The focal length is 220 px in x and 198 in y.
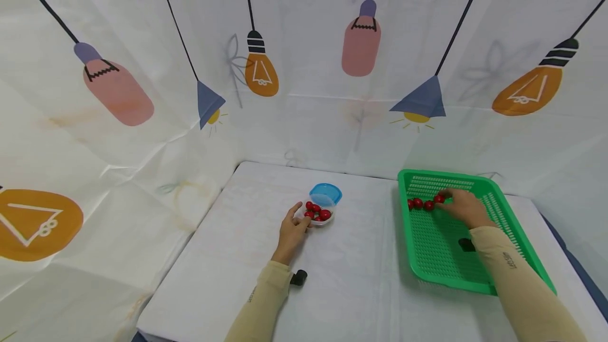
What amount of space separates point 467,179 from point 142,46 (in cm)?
84.9

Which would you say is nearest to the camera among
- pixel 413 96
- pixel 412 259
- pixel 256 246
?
pixel 412 259

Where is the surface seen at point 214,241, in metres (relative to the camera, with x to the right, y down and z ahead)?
(-0.256, 0.221, 0.618)

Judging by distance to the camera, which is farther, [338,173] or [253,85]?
[338,173]

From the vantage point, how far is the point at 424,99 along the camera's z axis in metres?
0.524

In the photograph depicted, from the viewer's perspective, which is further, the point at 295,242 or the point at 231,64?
the point at 231,64

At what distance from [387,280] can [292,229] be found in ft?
0.903

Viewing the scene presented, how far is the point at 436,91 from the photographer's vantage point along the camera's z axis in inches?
19.96

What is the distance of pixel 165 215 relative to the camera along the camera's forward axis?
0.530 metres

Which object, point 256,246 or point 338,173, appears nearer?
point 256,246

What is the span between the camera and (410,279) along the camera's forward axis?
1.769 ft

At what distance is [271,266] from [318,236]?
19.2cm

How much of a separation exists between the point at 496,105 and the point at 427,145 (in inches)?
6.96

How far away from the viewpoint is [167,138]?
477 mm

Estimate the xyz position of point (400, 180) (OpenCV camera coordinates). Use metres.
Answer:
(0.280, 0.028, 0.632)

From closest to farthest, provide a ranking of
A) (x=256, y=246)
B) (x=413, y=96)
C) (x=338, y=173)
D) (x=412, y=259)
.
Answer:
1. (x=412, y=259)
2. (x=413, y=96)
3. (x=256, y=246)
4. (x=338, y=173)

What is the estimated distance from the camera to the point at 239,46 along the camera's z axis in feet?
1.757

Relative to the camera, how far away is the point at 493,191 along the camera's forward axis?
1.947 ft

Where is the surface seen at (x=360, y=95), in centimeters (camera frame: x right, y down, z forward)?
(14.4, -21.8, 55.7)

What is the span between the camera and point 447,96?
50.9 centimetres

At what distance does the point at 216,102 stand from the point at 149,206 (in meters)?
0.338

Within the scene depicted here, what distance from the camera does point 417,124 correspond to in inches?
23.08

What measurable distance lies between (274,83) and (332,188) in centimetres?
40.9
